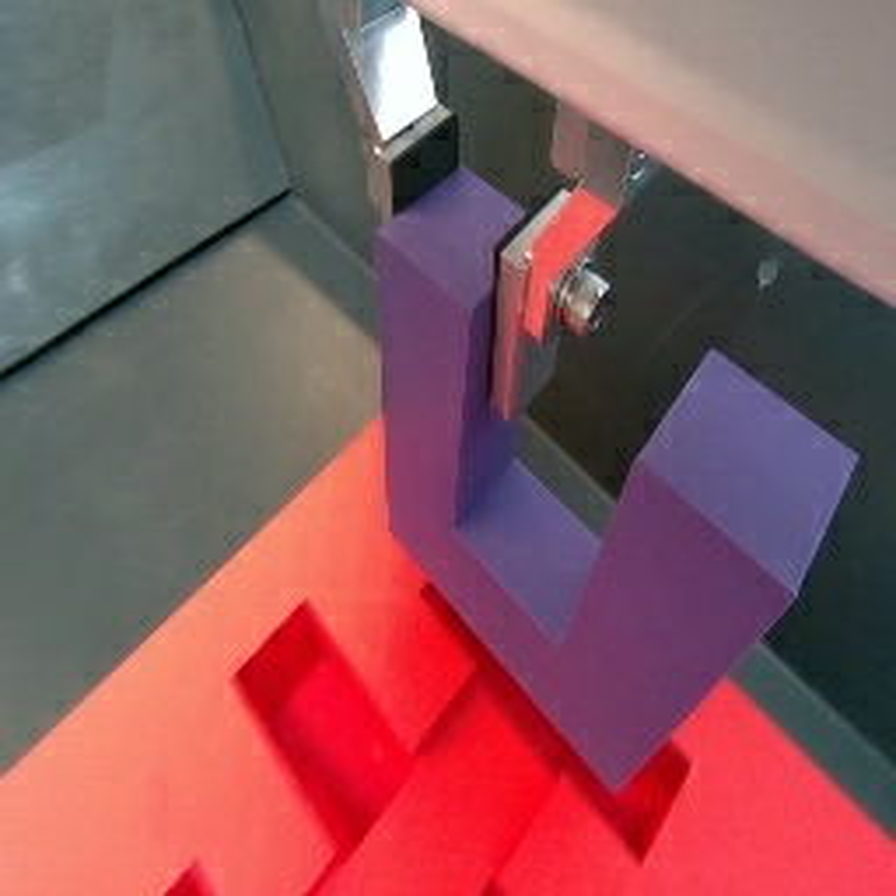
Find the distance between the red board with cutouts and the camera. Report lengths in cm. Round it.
24 cm.
